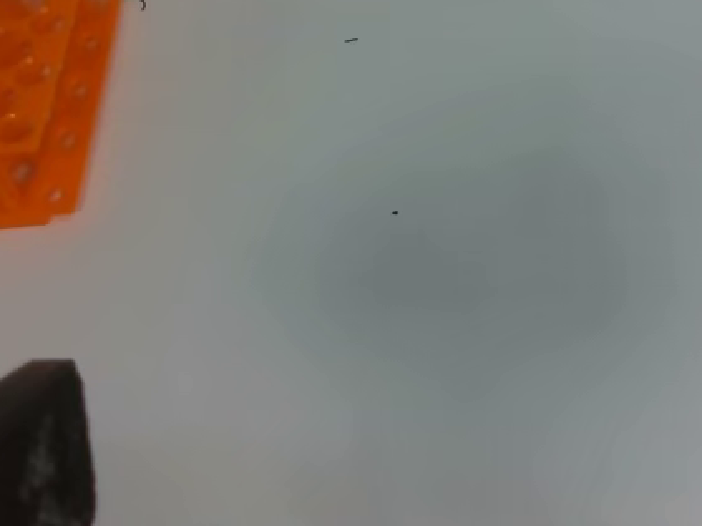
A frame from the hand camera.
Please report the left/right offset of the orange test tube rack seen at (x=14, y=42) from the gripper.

0.212m left

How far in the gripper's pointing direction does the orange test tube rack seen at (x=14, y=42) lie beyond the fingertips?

0.384m

